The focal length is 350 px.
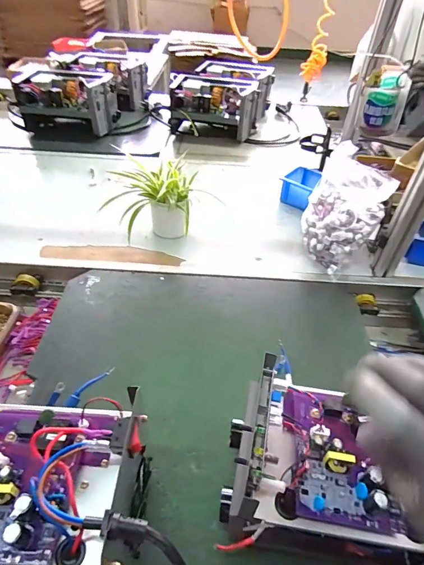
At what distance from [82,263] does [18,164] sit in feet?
2.22

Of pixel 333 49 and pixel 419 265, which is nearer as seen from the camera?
pixel 419 265

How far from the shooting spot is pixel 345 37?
1.39m

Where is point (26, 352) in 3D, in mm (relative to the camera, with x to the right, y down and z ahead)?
(-367, 139, 698)

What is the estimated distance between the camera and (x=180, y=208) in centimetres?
78.4

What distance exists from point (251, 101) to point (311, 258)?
689mm

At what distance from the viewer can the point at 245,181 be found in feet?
3.63

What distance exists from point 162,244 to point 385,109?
1.697ft

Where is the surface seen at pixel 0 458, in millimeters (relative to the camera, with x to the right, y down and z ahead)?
(-206, 172, 345)

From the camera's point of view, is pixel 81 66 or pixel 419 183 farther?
pixel 81 66

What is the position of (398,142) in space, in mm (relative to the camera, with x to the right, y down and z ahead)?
(723, -542, 1372)

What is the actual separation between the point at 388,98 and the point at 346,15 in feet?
3.82

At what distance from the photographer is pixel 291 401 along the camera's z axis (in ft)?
1.37

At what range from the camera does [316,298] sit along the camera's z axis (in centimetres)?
71.5

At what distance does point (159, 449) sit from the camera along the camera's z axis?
0.48m

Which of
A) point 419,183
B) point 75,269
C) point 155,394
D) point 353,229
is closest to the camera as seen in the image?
point 155,394

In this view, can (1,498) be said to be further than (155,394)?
No

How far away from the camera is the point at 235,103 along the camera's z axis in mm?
1229

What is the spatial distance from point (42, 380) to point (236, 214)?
61.7 cm

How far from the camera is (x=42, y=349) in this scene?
0.60 meters

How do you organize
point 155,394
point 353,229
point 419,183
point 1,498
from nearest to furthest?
point 1,498 < point 155,394 < point 419,183 < point 353,229

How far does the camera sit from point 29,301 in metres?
0.78

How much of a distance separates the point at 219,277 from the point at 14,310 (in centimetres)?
42.2
